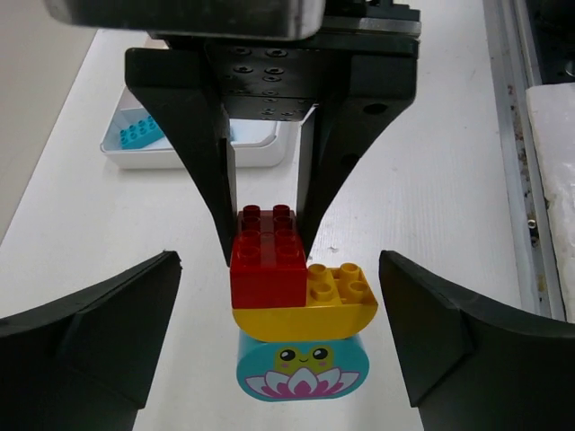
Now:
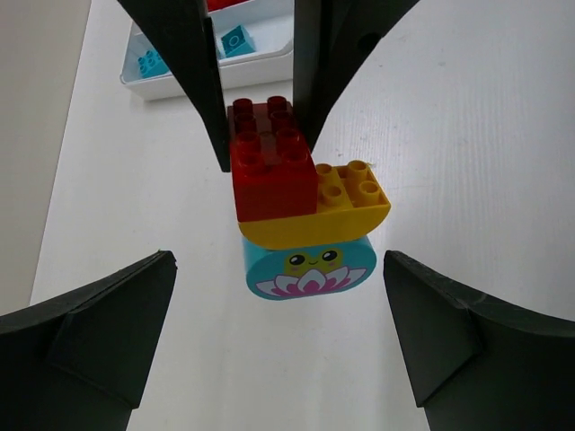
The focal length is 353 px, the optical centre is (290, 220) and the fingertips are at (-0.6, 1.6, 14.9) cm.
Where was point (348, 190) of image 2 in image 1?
[339, 289]
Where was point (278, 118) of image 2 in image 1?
[279, 221]
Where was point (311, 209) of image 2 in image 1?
[301, 302]
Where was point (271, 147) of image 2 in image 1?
[271, 245]
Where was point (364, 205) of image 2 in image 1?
[353, 302]
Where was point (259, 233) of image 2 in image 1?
[251, 322]
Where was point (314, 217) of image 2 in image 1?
[303, 310]
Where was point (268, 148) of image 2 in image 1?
[267, 245]
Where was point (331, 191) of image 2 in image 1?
[321, 287]
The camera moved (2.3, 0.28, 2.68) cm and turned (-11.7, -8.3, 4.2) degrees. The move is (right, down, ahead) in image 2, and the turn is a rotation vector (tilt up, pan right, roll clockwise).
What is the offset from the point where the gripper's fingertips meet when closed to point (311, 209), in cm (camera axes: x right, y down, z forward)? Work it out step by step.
In image 1: (301, 302)
Lens distortion: small
With the camera's turn undone = (301, 302) rotated by (11.7, 8.3, -4.2) degrees = (355, 226)
Disparity in x = 355 - 311 = 44 px
Pixels from centre = 355 - 290 = 65 px
Depth = (focal length × move right - pixels from centre × move ahead) / disparity = (353 × 2.3 - 65 × 2.68) / 44 = (811.9 - 174.2) / 44 = 637.7 / 44 = 14.5 cm
Right of the camera = (x - centre x) × depth / focal length = (311 - 290) × 14.5 / 353 = 0.9 cm
Down from the camera = (y - centre y) × depth / focal length = (209 - 220) × 14.5 / 353 = -0.5 cm
Offset = (right, down, depth) - fingertips = (0.9, -0.5, 14.5) - (-0.6, 1.6, 14.9) = (1.5, -2.1, -0.4) cm
Between the fingers? maybe
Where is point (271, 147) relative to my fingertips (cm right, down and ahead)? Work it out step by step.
In image 1: (271, 245)
Lens distortion: small
With the camera's turn undone = (271, 245) rotated by (11.7, 8.3, -4.2) degrees = (322, 172)
Disparity in x = 322 - 271 = 51 px
Pixels from centre = 322 - 290 = 32 px
Depth = (focal length × move right - pixels from centre × move ahead) / disparity = (353 × 2.3 - 32 × 2.68) / 51 = (811.9 - 85.76) / 51 = 726.14 / 51 = 14.2 cm
Right of the camera = (x - centre x) × depth / focal length = (271 - 290) × 14.2 / 353 = -0.8 cm
Down from the camera = (y - centre y) × depth / focal length = (147 - 220) × 14.2 / 353 = -2.9 cm
Offset = (right, down, depth) - fingertips = (-0.8, -2.9, 14.2) - (-0.6, 1.6, 14.9) = (-0.2, -4.5, -0.7) cm
Between the fingers? no
